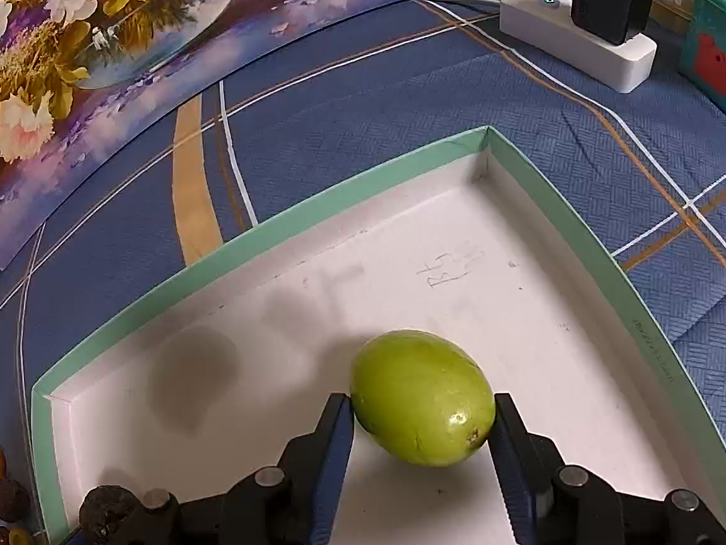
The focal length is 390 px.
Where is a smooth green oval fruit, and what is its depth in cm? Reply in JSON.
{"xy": [423, 399], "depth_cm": 9.5}
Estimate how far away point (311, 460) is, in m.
0.080
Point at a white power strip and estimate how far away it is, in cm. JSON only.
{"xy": [535, 14], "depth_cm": 20.6}
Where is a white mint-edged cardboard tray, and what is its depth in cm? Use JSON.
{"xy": [451, 239], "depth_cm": 16.8}
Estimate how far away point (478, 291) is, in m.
0.157
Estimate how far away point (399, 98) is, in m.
0.212
